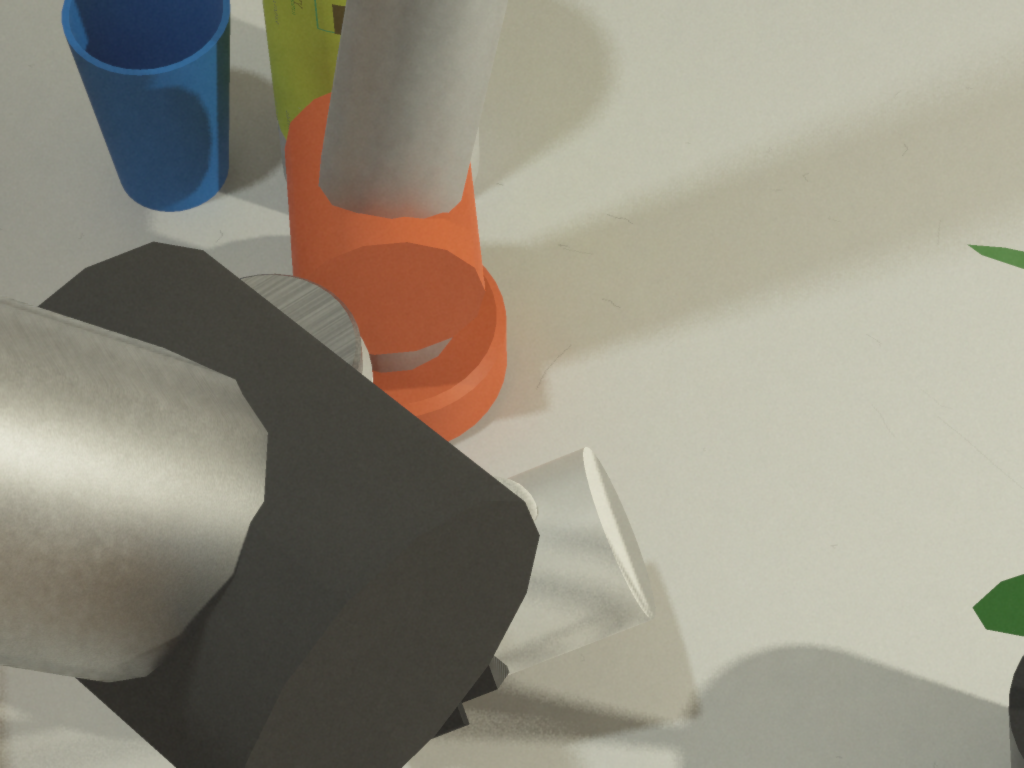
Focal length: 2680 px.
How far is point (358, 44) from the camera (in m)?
0.95
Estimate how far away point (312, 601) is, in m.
0.64
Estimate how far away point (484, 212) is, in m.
1.18
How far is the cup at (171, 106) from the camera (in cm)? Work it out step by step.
Actual span ~ 5.8 cm
Edge pixels: (92, 106), (228, 106)
Span in the image = 228 - 92 = 136 px
Depth = focal length * actual span / span in the image = 2680 * 5.8 / 136 = 114.3 cm
